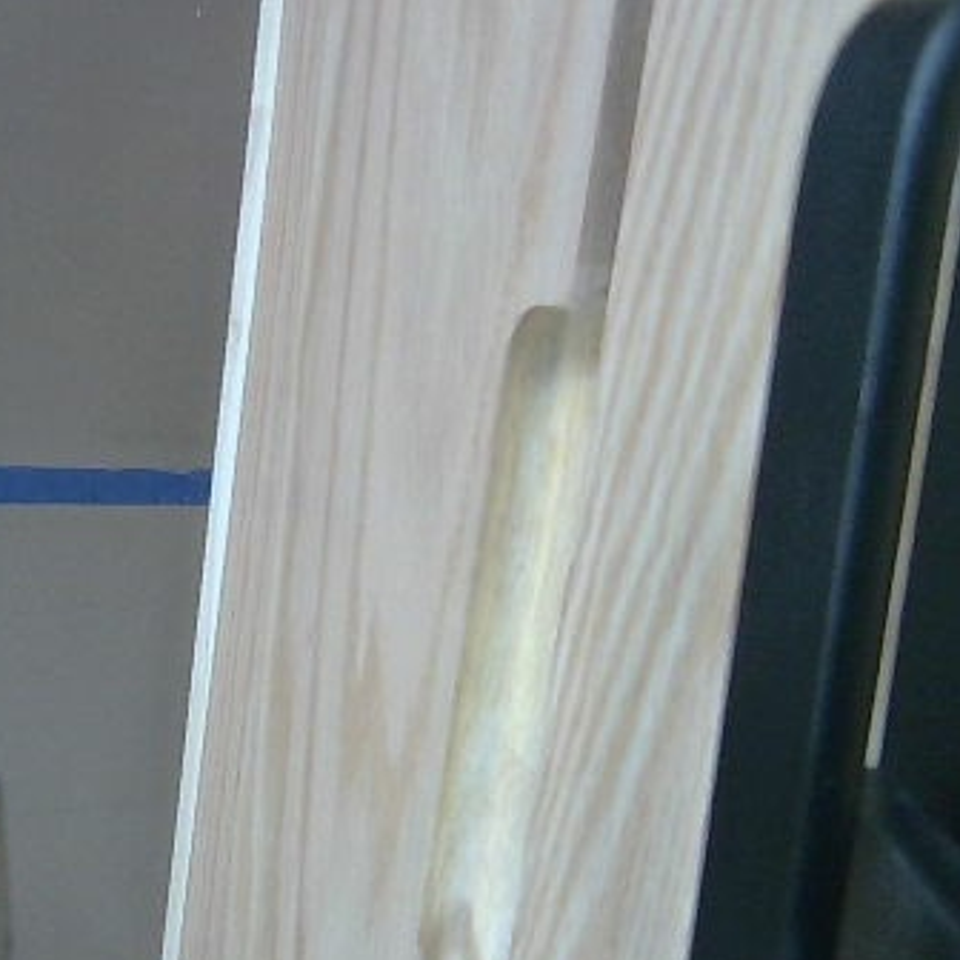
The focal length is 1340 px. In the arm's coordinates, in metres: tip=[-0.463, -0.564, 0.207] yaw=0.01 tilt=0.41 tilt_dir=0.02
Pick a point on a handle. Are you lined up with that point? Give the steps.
Handle: at (495, 747)
Where the gripper would land: (51, 501)
Error right in the picture ≈ 0.045 m
Error up in the picture ≈ -0.019 m
Picture right, in the arm's axes = (cos(yaw), sin(yaw)) = (cos(0.01), sin(0.01)) = (1.000, 0.010)
Picture up, in the arm's axes = (-sin(yaw), cos(yaw)) = (-0.010, 1.000)
Move = error right · picture right + error up · picture up = 0.045 · (1.000, 0.010) + (-0.019) · (-0.010, 1.000) = (0.045, -0.019) m
Goal = tip + move = (-0.463, -0.564) + (0.045, -0.019) = (-0.418, -0.583) m
Distance to move = √(0.045² + (-0.019)²) = 0.049 m
Lined up (within 0.02 m)? 0.049 ≥ 0.02, so no
